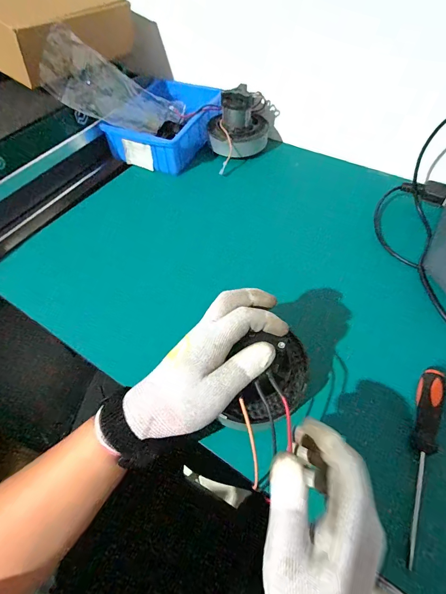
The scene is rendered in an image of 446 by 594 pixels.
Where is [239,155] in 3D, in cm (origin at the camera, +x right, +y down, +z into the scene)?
(3.4, -29.4, 63.9)

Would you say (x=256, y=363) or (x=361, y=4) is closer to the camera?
(x=256, y=363)

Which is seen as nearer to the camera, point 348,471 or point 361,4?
point 348,471

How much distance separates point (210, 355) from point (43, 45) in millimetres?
603

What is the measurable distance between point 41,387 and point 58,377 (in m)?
0.052

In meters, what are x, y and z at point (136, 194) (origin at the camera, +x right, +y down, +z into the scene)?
(-0.178, -0.210, 0.633)

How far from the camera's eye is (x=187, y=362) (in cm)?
25.2

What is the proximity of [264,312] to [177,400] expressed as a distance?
103 millimetres

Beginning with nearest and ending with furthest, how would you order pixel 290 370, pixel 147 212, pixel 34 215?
pixel 290 370, pixel 34 215, pixel 147 212

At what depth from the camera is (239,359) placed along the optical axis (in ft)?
0.844

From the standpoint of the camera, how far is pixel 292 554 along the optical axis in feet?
0.622

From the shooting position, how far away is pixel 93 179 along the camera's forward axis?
64.2cm

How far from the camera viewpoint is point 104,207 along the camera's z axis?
0.603 metres

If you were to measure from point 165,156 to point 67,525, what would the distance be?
0.569 m

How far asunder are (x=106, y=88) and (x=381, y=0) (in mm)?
623

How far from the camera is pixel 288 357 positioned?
33.8 cm

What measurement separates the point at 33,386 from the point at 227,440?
2.743ft

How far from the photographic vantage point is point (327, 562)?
0.616 feet

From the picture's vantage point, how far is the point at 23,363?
3.018 feet

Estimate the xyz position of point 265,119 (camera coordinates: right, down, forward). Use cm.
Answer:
(9.0, -38.0, 65.7)

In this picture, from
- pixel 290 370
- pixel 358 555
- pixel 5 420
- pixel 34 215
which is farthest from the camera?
pixel 5 420

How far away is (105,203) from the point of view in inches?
23.76

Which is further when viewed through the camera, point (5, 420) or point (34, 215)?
point (5, 420)
